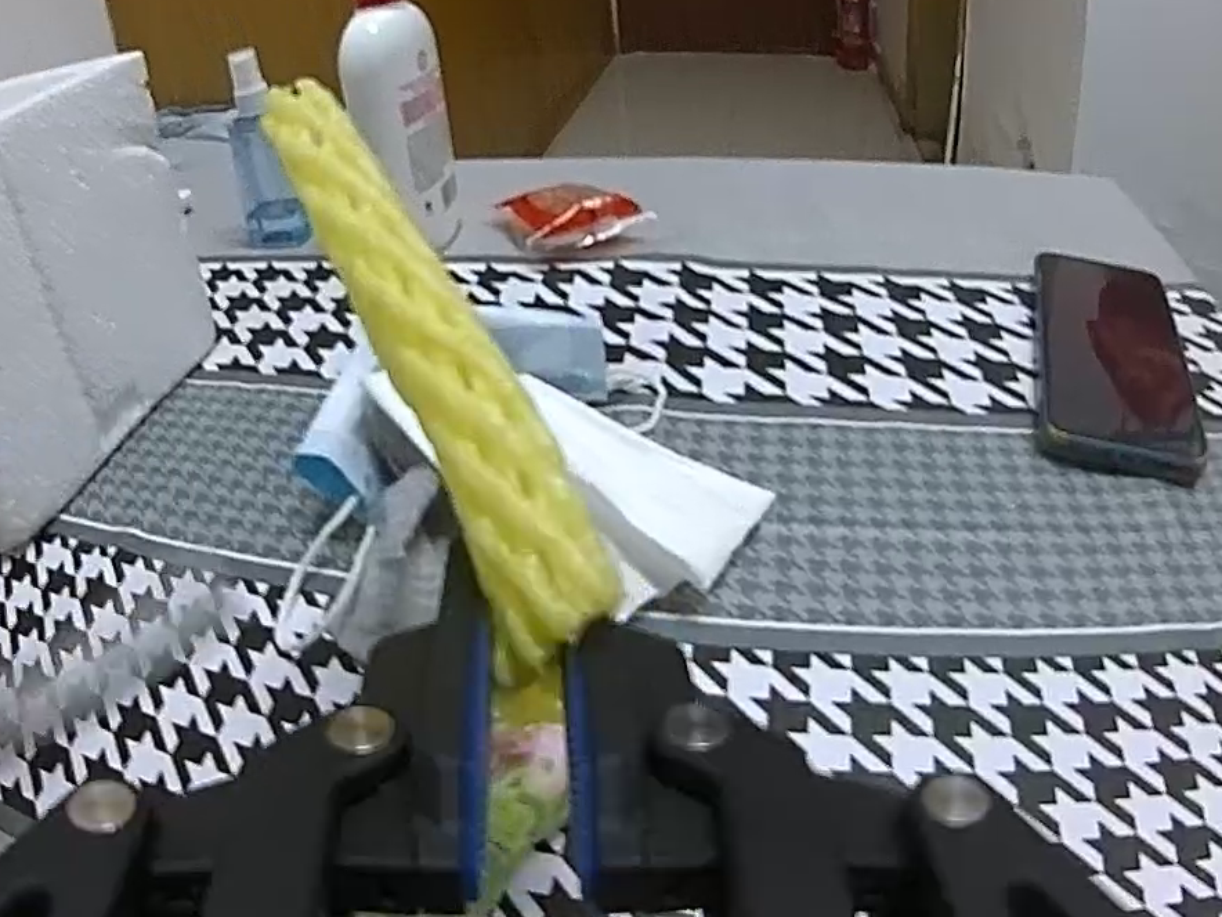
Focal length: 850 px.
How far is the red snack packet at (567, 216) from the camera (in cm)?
48.4
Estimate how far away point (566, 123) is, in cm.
303.7
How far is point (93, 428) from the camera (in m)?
0.344
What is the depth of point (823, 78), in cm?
332.0
